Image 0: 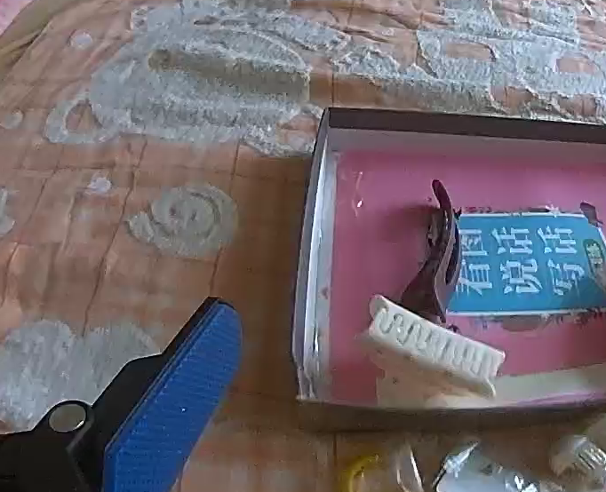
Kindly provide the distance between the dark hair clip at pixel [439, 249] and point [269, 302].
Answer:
About 10.5 centimetres
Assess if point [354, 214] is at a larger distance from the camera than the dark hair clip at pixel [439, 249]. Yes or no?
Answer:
Yes
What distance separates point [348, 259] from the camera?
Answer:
About 34.7 centimetres
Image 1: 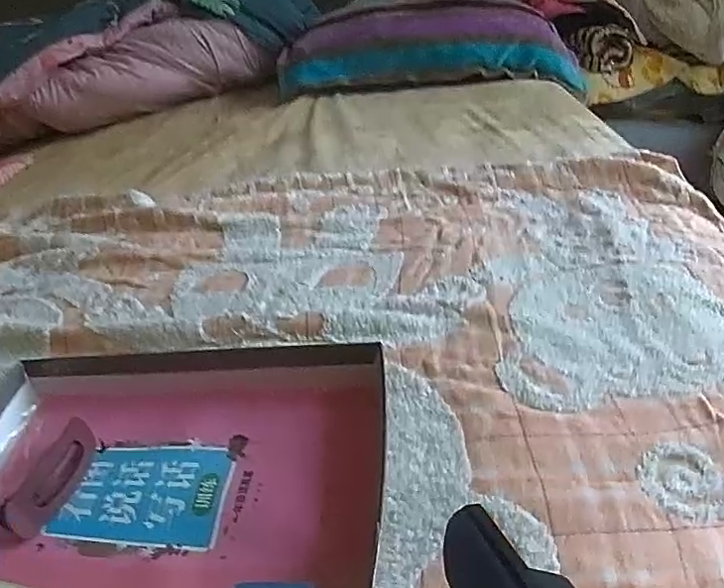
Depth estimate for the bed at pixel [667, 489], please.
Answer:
About 33.1 centimetres
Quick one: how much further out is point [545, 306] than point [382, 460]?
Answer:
About 17.3 centimetres
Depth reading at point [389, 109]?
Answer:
About 107.4 centimetres
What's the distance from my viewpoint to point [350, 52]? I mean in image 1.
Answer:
About 117.0 centimetres
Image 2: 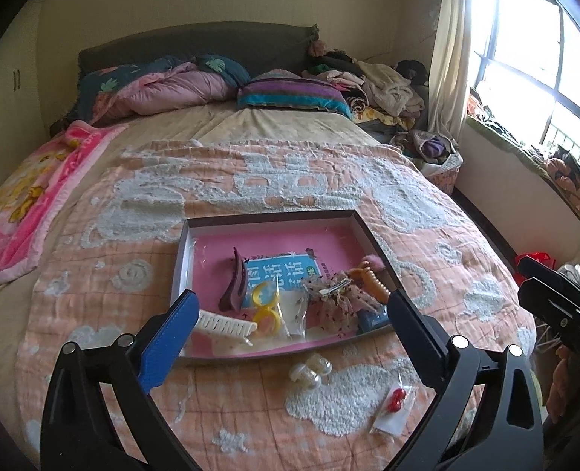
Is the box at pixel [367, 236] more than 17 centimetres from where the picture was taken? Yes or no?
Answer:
Yes
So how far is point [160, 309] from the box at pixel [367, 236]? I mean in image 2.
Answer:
About 34.2 centimetres
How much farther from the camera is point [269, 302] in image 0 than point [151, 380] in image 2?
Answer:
26.9 centimetres
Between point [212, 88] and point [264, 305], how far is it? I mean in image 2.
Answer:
About 118.5 centimetres
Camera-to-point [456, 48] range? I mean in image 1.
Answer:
About 114.7 centimetres
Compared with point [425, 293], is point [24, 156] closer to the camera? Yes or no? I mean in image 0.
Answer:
No
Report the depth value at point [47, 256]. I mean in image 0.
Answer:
About 34.9 centimetres
